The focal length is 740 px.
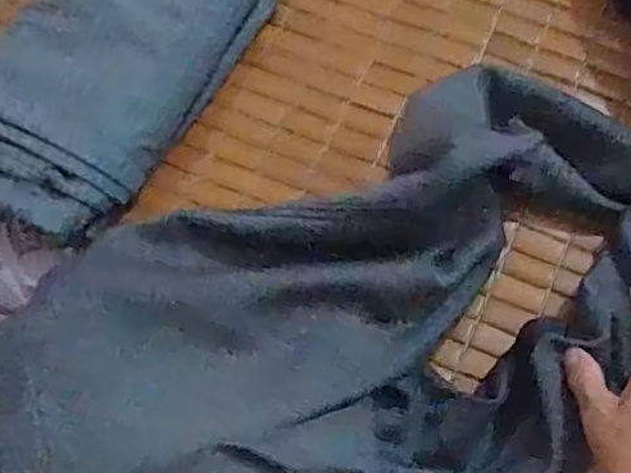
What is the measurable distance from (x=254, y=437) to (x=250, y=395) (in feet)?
0.086

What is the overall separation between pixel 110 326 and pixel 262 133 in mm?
224

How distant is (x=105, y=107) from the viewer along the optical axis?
23.57 inches

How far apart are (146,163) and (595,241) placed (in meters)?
0.348

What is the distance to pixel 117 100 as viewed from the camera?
602mm

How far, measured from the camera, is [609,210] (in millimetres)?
529

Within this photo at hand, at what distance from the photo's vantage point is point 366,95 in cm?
63.7

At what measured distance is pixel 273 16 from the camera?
0.663m

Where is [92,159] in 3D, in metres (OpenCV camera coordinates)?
(-0.157, -0.051, 0.584)

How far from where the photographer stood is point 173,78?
24.31 inches

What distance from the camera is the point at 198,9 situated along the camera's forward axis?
24.93 inches

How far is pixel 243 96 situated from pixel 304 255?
0.688 ft

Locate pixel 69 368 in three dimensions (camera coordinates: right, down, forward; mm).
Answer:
(-143, 81, 460)

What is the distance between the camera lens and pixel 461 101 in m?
0.509

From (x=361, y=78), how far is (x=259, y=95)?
84mm

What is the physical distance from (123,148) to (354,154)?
173 mm

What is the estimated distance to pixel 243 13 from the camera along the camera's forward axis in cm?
64.5

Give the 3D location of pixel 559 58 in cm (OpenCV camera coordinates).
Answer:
(20.3, -14.5, 61.6)
